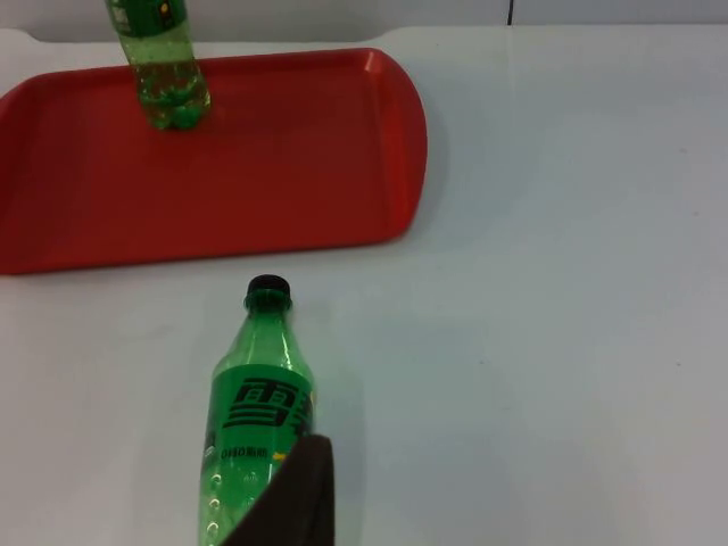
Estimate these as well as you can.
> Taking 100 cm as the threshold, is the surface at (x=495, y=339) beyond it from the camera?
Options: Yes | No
No
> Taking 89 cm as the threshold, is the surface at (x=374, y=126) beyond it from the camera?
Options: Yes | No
No
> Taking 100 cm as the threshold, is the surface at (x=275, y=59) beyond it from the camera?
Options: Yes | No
No
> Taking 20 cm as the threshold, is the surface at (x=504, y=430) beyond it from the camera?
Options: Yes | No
Yes
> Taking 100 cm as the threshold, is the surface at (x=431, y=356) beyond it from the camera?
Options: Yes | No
No
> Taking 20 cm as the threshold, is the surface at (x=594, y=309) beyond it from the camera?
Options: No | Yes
Yes
